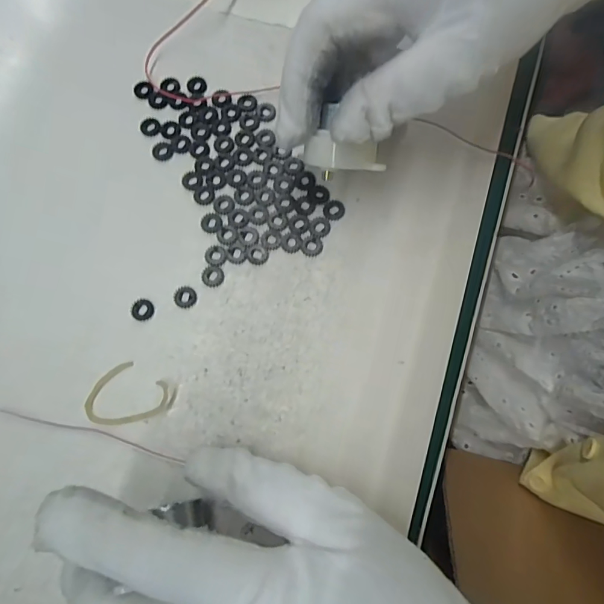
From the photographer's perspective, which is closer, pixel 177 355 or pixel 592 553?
pixel 177 355

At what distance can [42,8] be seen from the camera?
0.254 meters

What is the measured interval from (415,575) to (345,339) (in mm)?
96

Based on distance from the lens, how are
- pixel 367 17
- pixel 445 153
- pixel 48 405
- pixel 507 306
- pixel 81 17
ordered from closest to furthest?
pixel 367 17, pixel 48 405, pixel 445 153, pixel 81 17, pixel 507 306

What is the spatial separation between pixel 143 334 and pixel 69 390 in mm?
41

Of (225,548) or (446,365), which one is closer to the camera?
(225,548)

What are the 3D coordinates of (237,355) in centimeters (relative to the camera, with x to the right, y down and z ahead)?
(-3.0, 2.5, 20.6)

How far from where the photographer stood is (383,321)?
20.9 cm

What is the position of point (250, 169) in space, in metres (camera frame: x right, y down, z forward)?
(-0.027, -0.069, 0.228)

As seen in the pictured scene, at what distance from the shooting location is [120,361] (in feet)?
0.674

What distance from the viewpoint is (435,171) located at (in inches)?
8.84

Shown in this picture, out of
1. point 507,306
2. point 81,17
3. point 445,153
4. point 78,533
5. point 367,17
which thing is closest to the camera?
point 78,533

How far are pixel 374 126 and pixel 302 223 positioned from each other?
0.060 m

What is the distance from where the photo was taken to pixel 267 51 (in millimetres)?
246

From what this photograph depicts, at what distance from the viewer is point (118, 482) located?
0.192 meters

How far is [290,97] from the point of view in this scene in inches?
7.01

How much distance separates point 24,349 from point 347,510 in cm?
16.3

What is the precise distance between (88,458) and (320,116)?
0.591 ft

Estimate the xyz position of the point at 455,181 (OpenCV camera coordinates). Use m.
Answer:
(0.078, -0.062, 0.226)

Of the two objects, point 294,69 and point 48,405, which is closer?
point 294,69

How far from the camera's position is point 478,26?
0.523 ft

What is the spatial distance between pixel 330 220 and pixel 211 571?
0.155 metres

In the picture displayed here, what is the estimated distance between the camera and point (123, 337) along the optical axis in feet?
0.683
